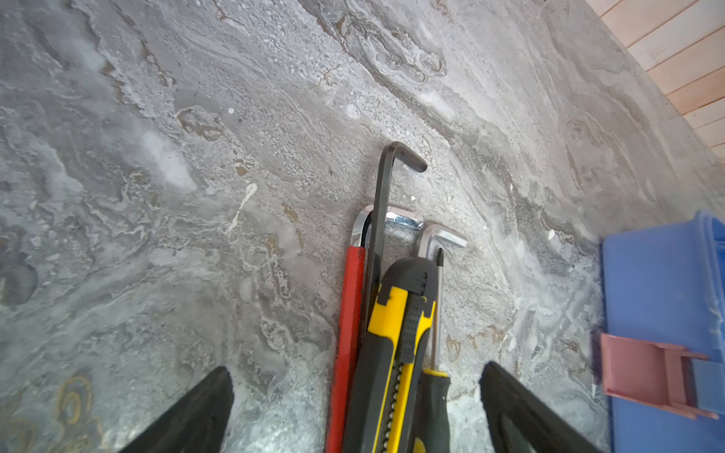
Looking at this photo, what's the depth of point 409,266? 141 mm
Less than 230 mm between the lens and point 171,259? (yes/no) yes
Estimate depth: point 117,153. 121 mm
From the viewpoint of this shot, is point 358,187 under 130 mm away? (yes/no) no
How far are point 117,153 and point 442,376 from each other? 206 mm
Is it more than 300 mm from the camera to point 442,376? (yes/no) no
